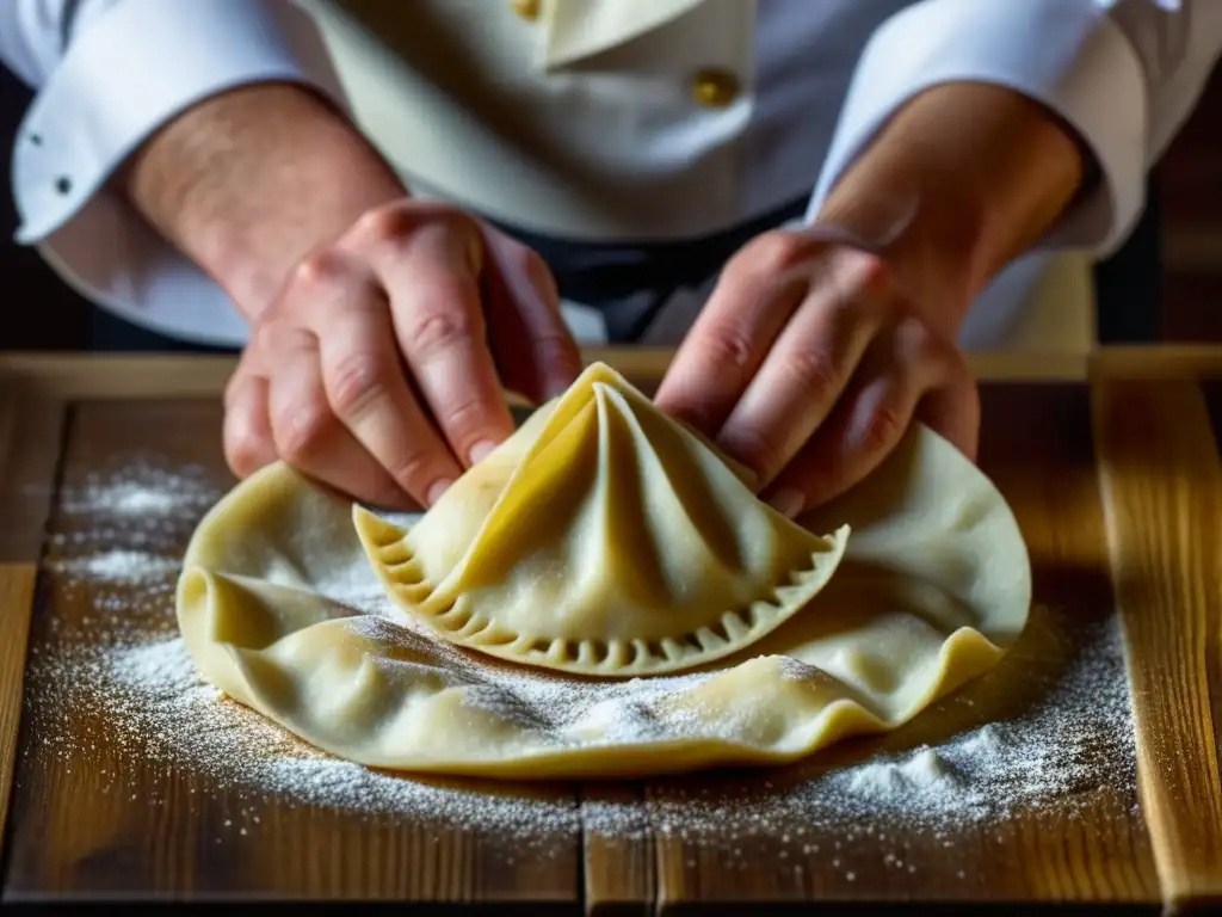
The maximum extent of the pasta dough at (574, 725) is roughly 26.0 cm.
